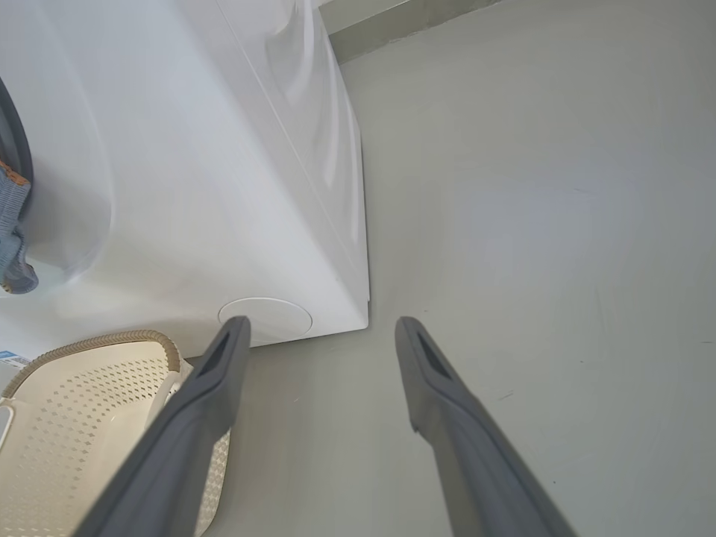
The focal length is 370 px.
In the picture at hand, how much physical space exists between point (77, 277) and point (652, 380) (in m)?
0.542

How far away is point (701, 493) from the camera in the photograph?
0.291 metres

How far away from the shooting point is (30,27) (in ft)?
0.550

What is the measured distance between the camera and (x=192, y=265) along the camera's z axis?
1.070 ft

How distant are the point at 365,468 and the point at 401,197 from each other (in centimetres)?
37.0

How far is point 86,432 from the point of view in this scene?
1.517ft

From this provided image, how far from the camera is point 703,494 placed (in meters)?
0.291

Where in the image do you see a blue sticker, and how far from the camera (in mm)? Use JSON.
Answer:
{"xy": [1, 356], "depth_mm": 453}

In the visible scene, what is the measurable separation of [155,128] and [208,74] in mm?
52

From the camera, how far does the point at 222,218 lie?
278mm

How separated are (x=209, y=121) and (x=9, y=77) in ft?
0.419

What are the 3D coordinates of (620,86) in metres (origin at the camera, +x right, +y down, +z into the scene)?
(0.367, -0.255, 0.544)

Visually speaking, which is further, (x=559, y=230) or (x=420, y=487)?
(x=559, y=230)

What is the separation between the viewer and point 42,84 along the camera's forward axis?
0.194 meters

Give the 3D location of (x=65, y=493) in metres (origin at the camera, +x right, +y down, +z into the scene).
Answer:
(-0.375, 0.292, 0.413)

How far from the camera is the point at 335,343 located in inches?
18.29

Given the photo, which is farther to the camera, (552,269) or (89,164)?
(552,269)

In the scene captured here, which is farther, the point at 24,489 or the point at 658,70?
the point at 658,70
